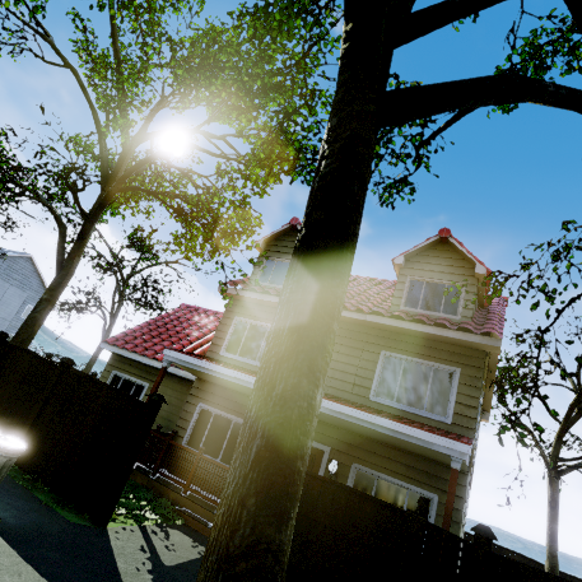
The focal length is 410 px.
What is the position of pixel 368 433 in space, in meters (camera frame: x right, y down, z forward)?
(1.80, 3.33, 10.12)

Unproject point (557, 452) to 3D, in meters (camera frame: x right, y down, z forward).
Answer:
(11.76, 7.10, 19.82)

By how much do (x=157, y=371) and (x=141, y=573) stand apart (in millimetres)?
9715

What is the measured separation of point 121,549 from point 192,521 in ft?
9.25

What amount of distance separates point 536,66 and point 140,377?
15276 mm

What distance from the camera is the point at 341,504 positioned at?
5.92m

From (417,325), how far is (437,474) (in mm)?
3521

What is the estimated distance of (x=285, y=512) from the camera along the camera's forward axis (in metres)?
2.82

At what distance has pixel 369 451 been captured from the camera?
1077 centimetres

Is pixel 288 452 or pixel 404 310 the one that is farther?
pixel 404 310

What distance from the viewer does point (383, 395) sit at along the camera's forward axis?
37.1 ft

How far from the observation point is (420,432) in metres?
8.69

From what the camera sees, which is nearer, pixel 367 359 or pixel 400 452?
pixel 400 452

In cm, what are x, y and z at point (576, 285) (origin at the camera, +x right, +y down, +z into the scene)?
(579, -14, 885)

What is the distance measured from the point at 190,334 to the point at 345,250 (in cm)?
1422

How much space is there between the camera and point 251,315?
13.8m

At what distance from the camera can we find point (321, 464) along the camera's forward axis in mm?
10971

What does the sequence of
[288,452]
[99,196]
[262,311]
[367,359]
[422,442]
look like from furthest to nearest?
[99,196]
[262,311]
[367,359]
[422,442]
[288,452]

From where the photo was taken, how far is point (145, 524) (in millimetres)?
7880

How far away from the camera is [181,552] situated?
7.30m

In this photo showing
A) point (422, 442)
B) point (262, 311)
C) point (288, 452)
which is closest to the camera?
point (288, 452)

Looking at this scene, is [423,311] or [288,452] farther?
[423,311]

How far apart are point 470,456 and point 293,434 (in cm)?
864
